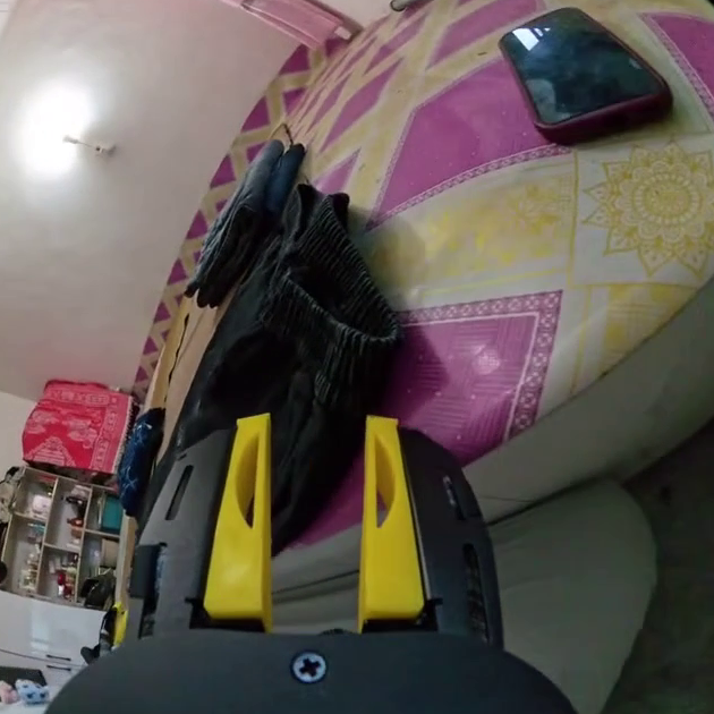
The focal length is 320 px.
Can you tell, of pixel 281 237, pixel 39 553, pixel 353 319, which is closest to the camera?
pixel 353 319

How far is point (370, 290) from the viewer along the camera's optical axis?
0.775 feet

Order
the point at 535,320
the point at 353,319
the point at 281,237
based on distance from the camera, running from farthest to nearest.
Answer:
the point at 281,237 → the point at 353,319 → the point at 535,320

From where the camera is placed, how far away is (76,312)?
2227 mm

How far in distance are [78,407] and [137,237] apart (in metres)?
1.989

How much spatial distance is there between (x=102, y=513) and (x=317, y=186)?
3.648 m

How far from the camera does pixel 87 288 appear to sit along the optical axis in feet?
7.022

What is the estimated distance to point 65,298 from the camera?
209.9cm

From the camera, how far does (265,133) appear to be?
1.871m

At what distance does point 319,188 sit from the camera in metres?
0.524

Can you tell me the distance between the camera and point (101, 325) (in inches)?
95.12

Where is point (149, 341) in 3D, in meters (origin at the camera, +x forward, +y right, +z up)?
(2.731, -2.025, 0.224)

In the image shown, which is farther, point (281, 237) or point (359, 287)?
point (281, 237)

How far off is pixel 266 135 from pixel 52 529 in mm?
3996

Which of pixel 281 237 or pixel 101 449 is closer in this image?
pixel 281 237

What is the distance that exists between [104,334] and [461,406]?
3.407 metres

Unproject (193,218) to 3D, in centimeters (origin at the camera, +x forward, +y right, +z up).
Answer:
(213.0, -118.5, 110.4)

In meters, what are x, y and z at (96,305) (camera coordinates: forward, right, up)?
(2.279, -2.303, 0.582)

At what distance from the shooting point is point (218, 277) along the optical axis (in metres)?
0.703

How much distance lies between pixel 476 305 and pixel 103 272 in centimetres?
298.6

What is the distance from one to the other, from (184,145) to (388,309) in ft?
7.877

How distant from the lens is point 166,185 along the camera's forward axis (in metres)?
1.885

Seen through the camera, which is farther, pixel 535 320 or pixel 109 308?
pixel 109 308
